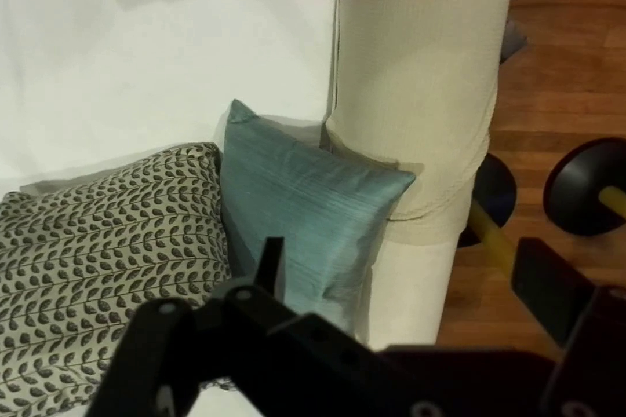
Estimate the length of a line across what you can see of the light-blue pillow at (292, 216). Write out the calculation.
Physical size ≈ 30.0 cm
Opposite edges: (221, 187), (373, 249)
Apparent size = √((373 − 221)² + (249 − 187)²) = 164 px
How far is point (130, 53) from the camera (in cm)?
75.4
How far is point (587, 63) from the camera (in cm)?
120.8
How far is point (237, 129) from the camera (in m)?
0.777
